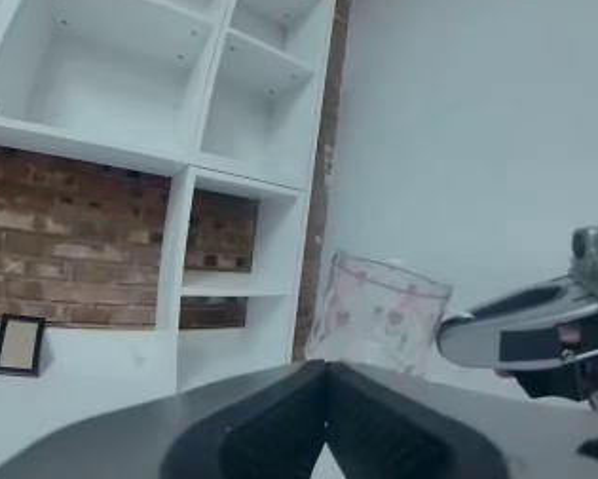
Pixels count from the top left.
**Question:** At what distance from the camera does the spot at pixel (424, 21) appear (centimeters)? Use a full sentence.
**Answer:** The estimated depth of the spot at pixel (424, 21) from the camera is 83.6 centimetres.

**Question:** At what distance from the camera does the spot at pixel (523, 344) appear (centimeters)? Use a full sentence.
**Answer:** The estimated depth of the spot at pixel (523, 344) from the camera is 13.2 centimetres.

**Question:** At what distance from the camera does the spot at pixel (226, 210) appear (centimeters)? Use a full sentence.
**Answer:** The estimated depth of the spot at pixel (226, 210) from the camera is 92.5 centimetres.

